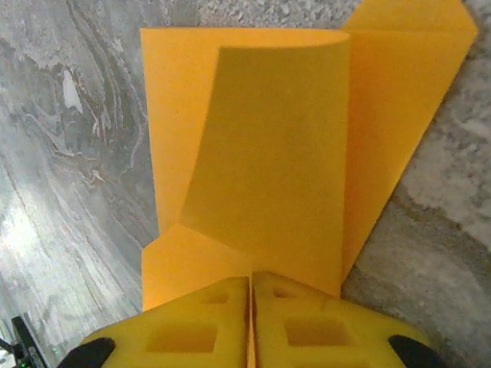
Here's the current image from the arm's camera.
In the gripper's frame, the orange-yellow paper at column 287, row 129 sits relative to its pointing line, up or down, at 4.1 centimetres up.
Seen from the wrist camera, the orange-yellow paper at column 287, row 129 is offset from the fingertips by 0.6 centimetres right.
